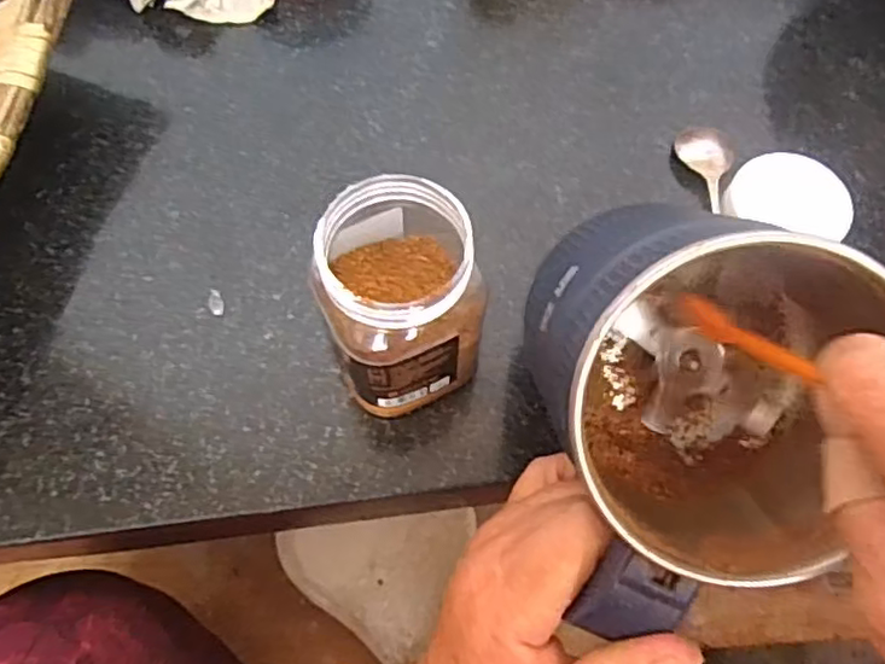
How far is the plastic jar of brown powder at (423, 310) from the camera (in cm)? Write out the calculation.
Opposite edges: (398, 175), (398, 417)
Actual size ≈ 11.1 cm
Size in the image = 417 - 175 = 242 px
Focal length ≈ 740 px
Depth = focal length * actual size / size in the image = 740 * 11.1 / 242 = 33.9 cm
